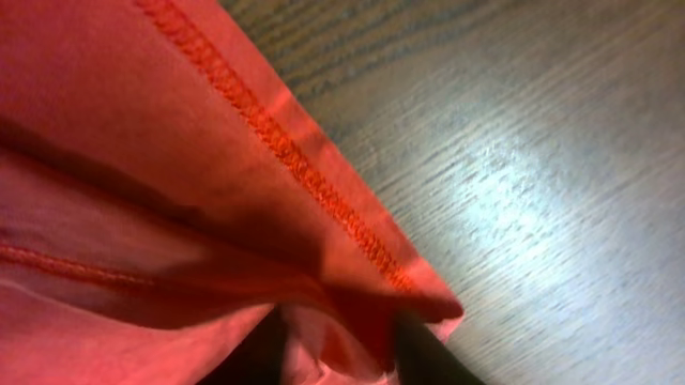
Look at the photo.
What depth would a depth sensor at the camera report for the spot at pixel [176, 27]? Answer in m.
Answer: Around 0.085m.
how far between the spot at pixel [176, 27] and the spot at pixel [161, 359]
Answer in m.
Answer: Around 0.104m.
Estimate the distance that separates the spot at pixel [397, 248] and the spot at pixel [381, 128]. Answer in m.
Answer: Around 0.041m.
